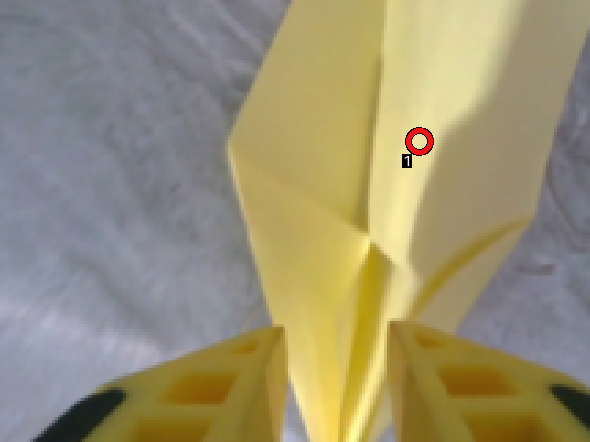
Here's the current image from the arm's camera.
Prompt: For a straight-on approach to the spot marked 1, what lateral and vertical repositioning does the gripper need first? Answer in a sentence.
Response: The alignment correction needed for the spot marked 1 in the gripper frame is 3.1 centimetres to the right and 2.1 centimetres up.

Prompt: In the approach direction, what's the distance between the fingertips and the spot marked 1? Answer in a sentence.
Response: Depth-wise, along the approach, the spot marked 1 lies in front of the fingers by 7.7 centimetres.

